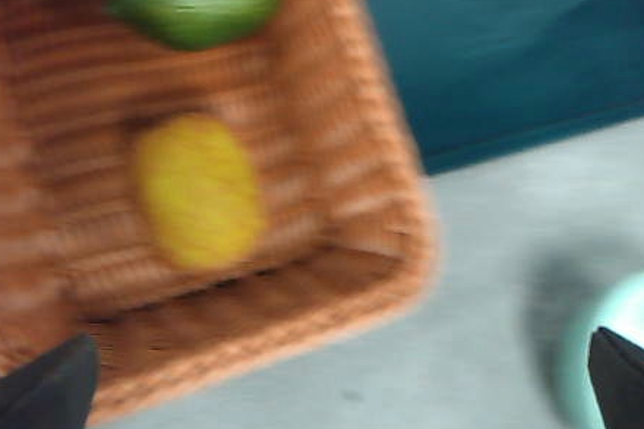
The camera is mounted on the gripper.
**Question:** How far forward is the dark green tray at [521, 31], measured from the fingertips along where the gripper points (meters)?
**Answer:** 0.326

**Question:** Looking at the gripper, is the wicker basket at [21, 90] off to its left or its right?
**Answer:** left

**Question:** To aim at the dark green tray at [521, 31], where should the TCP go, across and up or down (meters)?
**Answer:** right 0.110 / up 0.017

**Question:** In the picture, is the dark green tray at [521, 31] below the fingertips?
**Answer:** no

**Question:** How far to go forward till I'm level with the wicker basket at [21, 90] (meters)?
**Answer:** 0.203

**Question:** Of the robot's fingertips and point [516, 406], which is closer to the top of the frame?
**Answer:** the robot's fingertips

